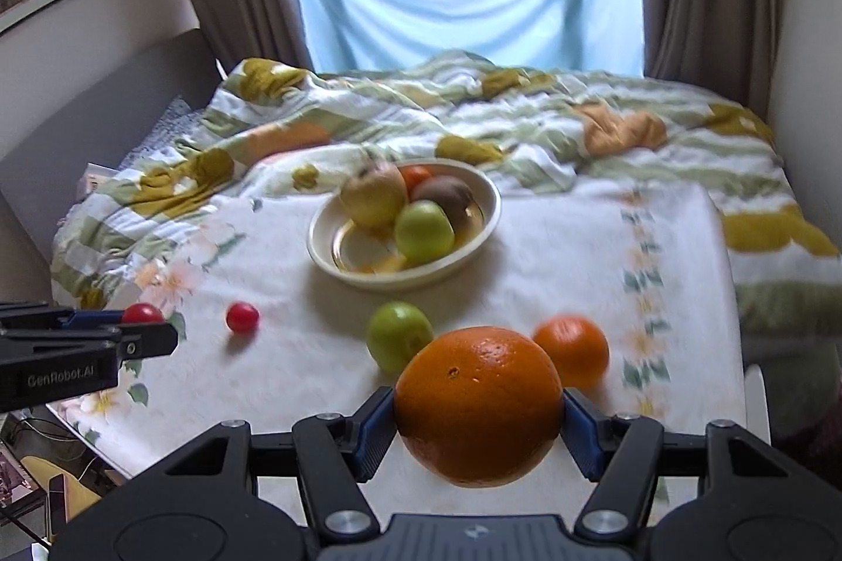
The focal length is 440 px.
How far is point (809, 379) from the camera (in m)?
0.51
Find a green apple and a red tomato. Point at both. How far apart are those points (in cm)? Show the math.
Green apple: pixel (398, 329), depth: about 30.4 cm
Red tomato: pixel (242, 319), depth: about 36.8 cm
Gap in the image plane: about 16.4 cm
Depth gap = 36.8 - 30.4 = 6.4 cm
Total distance = sqrt(gap in the image plane^2 + depth gap^2) = sqrt(16.4^2 + 6.4^2) = 17.6 cm
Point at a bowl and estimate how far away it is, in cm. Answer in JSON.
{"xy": [340, 247], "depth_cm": 43.6}
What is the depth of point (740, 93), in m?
1.15
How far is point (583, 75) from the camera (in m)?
1.17
